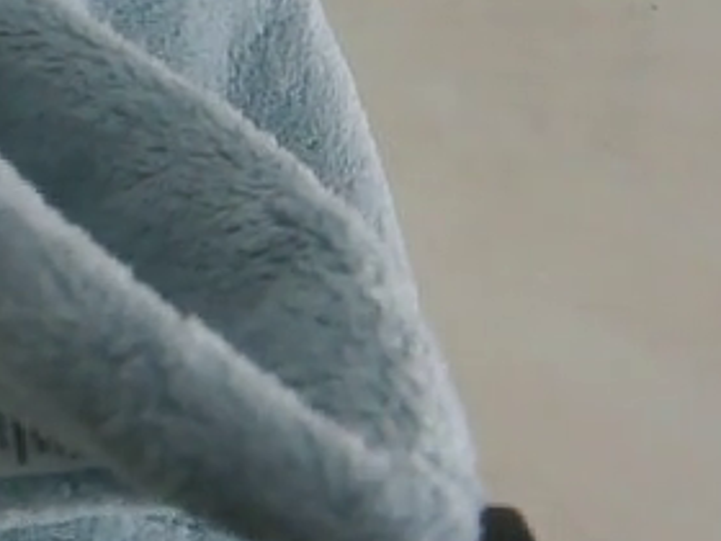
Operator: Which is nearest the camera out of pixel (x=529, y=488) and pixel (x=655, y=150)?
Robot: pixel (x=529, y=488)
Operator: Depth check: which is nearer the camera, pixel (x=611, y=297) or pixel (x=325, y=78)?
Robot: pixel (x=325, y=78)
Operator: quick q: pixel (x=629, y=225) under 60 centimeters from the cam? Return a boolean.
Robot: true
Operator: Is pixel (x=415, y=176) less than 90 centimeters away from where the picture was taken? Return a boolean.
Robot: true
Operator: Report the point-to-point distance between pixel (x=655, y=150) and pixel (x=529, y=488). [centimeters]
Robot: 12.4
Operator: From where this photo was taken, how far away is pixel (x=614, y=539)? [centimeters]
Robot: 35.9
